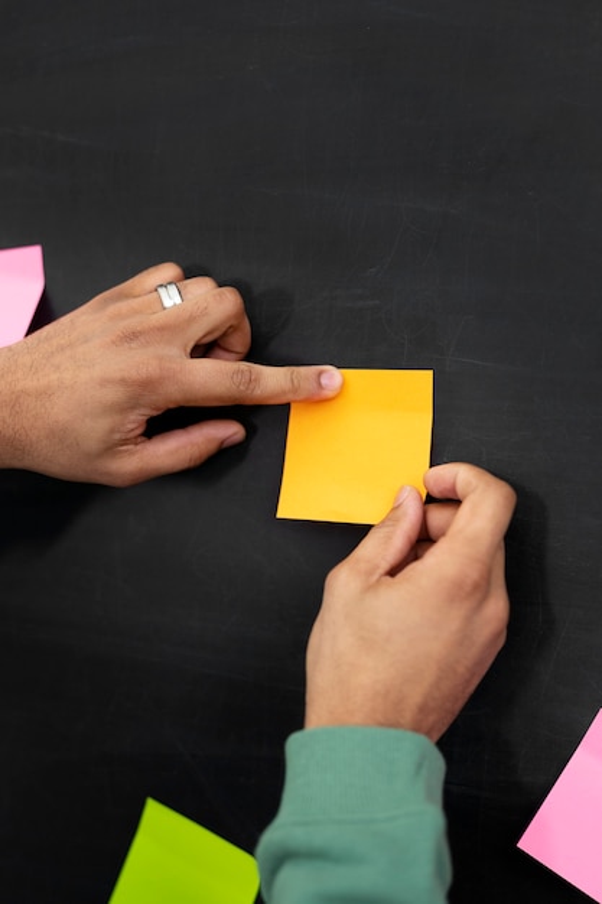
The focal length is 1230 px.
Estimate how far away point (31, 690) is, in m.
0.719
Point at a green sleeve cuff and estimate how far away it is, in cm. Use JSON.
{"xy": [358, 773], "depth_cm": 54.4}
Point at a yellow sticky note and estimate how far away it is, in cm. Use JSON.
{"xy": [358, 446], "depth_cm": 66.4}
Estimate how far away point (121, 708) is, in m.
0.700
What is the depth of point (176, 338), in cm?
68.0
